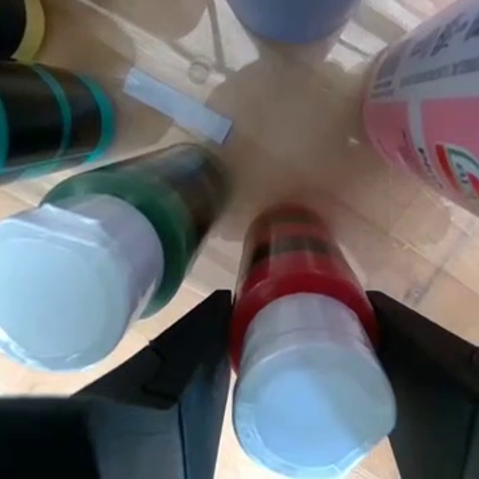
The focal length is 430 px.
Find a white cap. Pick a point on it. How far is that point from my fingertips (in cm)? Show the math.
Where the fingertips would meet: pixel (303, 310), depth ≈ 10.9 cm
White cap: pixel (64, 268), depth ≈ 6.1 cm
Forward = object depth - fingertip depth = 6.1 - 10.9 = -4.8 cm
Right of the fingertips ≈ -3.8 cm
Down from the fingertips ≈ -1.4 cm
Total distance = √(forward² + right² + down²) = √((-4.8)² + (-3.8)² + (-1.4)²) = 6.3 cm
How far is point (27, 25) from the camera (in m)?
0.138
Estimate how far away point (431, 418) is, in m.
0.071
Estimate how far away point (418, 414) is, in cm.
7.6
